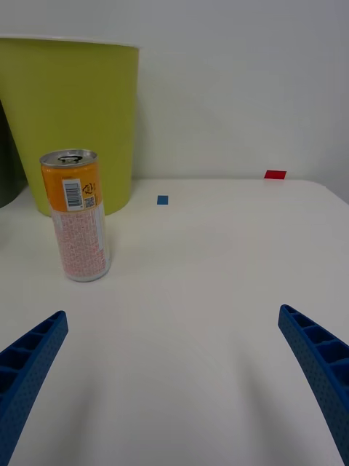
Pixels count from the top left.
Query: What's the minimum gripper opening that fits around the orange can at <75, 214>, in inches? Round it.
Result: 2 inches.
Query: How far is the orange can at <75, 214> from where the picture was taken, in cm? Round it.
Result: 27 centimetres.
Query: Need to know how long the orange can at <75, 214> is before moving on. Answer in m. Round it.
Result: 0.14 metres.
